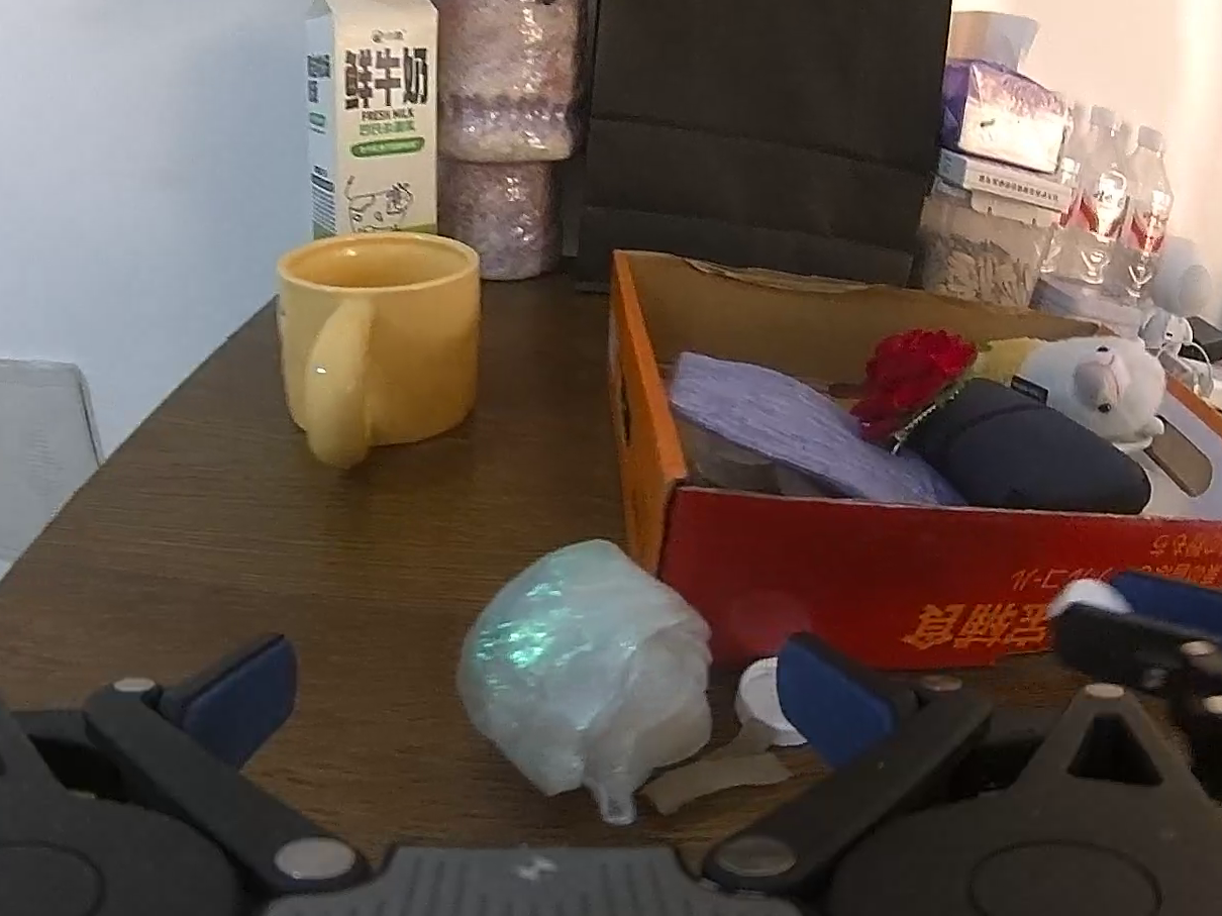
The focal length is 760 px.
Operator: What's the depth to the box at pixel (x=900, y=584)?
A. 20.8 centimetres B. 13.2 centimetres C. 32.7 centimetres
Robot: A
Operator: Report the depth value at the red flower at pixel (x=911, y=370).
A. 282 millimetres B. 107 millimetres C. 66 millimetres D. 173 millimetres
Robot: A
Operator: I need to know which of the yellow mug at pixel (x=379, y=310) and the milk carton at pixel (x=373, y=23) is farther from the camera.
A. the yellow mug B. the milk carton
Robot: B
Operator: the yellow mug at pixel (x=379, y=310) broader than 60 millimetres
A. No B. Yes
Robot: B
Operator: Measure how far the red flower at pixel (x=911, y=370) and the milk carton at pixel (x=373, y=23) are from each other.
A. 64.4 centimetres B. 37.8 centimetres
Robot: B
